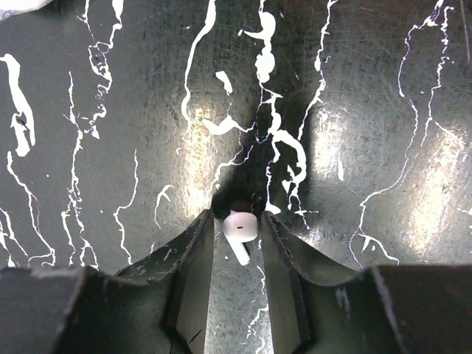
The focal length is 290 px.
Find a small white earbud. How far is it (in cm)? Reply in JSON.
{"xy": [240, 225], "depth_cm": 14.7}
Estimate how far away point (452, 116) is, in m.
0.126
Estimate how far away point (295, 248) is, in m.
0.093
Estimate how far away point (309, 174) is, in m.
0.142
